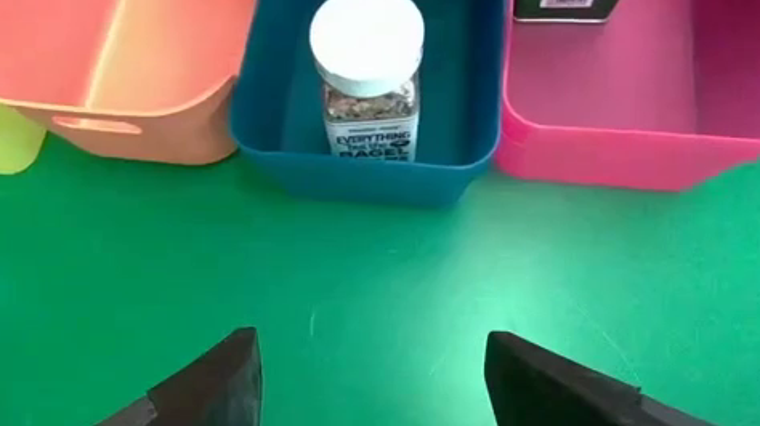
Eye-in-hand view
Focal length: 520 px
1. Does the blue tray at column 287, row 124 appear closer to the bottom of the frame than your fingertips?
no
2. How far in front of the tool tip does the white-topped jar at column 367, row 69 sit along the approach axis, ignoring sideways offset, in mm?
about 119 millimeters
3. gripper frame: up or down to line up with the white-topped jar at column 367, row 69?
up
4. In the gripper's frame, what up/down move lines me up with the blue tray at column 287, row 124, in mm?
23 millimeters up
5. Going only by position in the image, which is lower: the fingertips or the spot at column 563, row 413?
the spot at column 563, row 413
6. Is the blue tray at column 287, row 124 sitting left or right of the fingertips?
left
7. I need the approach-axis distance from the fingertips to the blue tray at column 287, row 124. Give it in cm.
about 23.5 centimeters
